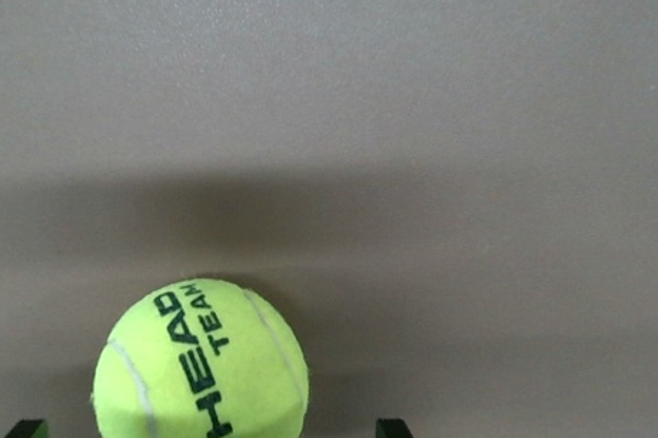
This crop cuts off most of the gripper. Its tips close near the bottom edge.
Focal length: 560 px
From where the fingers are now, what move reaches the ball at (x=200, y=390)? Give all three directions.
Left: 2 millimeters, up: 20 millimeters, back: 18 millimeters.
